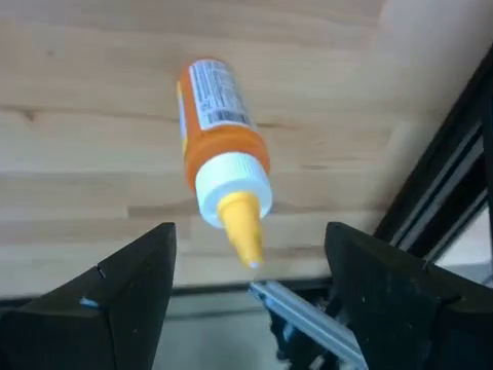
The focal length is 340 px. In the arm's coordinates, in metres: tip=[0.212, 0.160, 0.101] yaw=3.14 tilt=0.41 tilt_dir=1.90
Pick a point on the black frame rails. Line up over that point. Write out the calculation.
Black frame rails: at (476, 165)
Spot straight below the gripper: (219, 84)
Offset right in the image: about 0.196 m
Offset up in the image: about -0.075 m
Image right, in the arm's axes = (cos(yaw), sin(yaw)) = (cos(3.14), sin(3.14)) = (-1.000, 0.002)
Image up, in the arm's axes = (-sin(yaw), cos(yaw)) = (-0.002, -1.000)
Move = offset right * image right + offset up * image up = 0.196 * (-1.000, 0.002) + (-0.075) * (-0.002, -1.000) = (-0.196, 0.075) m
New position = tip + move = (0.212, 0.160) + (-0.196, 0.075) = (0.016, 0.235) m
Distance to move = sqrt((-0.196)^2 + 0.075^2) = 0.210 m
Lined up before the move (within 0.02 m)? 0.210 >= 0.02, so no
